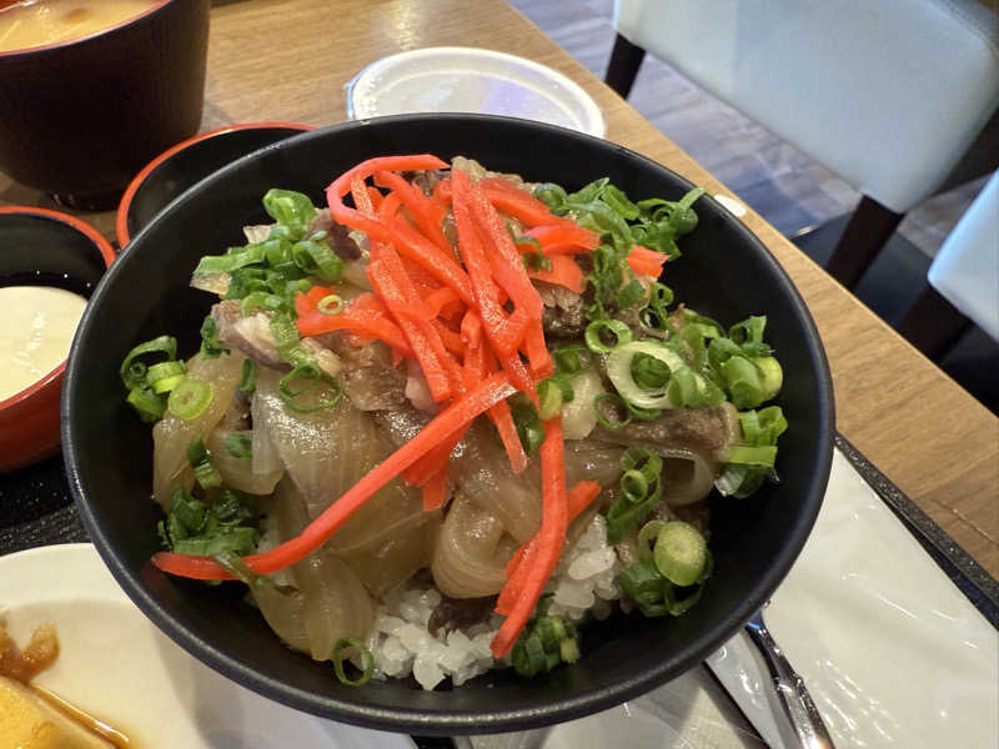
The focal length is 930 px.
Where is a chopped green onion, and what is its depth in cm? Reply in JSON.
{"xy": [656, 395], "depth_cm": 18.7}
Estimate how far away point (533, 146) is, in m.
0.228
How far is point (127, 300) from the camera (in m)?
0.193
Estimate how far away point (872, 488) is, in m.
0.244
